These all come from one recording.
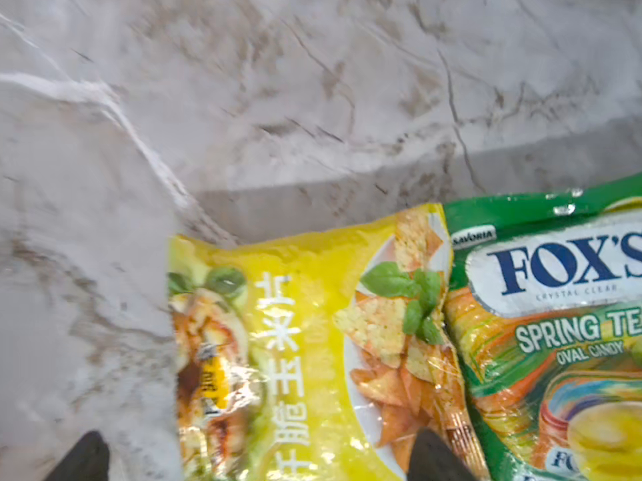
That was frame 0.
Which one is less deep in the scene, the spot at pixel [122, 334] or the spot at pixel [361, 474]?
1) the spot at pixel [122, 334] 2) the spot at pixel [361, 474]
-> 2
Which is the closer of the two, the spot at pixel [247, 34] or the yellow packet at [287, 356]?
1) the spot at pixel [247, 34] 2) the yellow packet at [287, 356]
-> 2
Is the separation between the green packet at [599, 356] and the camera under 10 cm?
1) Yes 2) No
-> 2
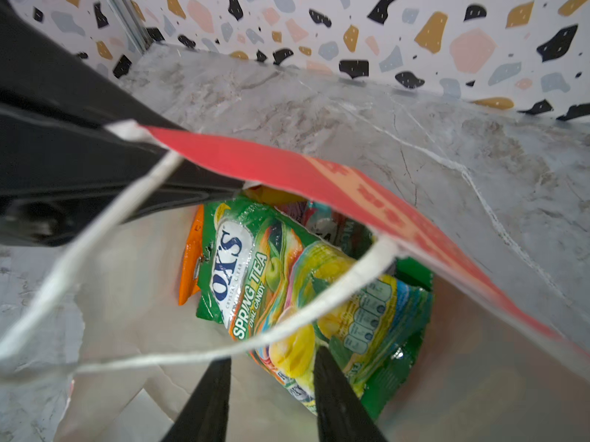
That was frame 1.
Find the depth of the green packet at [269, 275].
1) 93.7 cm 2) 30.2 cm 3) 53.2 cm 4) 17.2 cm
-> 4
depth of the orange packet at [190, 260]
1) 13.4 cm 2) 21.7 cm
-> 2
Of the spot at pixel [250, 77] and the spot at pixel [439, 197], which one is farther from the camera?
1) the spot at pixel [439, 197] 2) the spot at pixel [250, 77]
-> 2
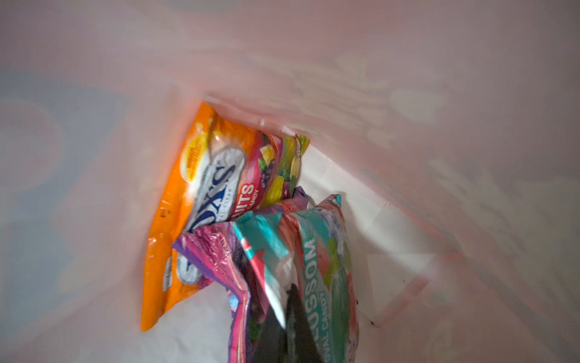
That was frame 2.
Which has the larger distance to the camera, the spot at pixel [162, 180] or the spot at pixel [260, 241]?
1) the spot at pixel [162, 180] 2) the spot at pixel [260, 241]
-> 1
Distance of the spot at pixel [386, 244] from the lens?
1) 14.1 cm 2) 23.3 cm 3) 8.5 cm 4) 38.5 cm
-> 2
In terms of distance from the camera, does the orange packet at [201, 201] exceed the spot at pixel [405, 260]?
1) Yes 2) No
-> 2
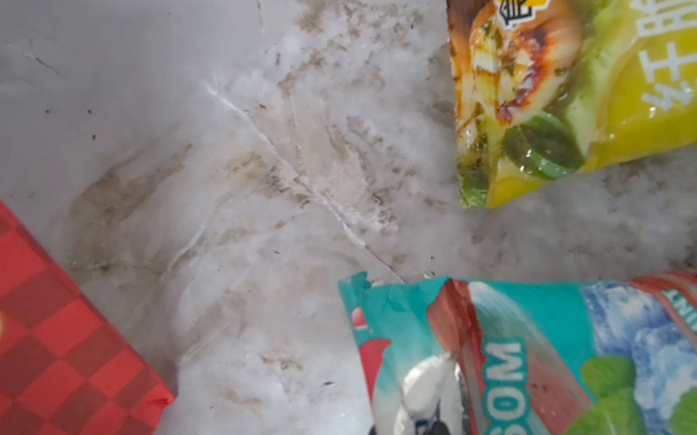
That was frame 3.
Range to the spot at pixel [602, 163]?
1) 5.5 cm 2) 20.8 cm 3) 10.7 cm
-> 3
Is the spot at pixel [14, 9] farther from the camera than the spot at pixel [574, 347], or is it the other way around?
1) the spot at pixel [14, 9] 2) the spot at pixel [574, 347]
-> 1
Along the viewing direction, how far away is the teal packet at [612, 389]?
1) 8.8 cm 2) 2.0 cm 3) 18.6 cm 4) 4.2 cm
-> 1
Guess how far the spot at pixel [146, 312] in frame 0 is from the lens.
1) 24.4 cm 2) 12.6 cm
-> 1
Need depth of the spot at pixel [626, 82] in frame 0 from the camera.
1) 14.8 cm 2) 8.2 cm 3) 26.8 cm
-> 3
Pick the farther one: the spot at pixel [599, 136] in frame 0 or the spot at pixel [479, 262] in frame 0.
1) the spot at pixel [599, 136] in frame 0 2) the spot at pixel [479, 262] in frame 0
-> 1
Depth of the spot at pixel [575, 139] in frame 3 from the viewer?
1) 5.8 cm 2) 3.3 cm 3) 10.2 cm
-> 3
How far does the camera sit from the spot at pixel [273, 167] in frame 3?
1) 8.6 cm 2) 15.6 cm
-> 2
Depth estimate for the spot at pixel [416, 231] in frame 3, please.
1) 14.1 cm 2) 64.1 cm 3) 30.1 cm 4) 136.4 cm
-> 1
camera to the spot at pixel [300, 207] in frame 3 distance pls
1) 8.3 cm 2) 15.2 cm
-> 2
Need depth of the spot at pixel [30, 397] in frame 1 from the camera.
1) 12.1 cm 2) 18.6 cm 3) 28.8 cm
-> 3
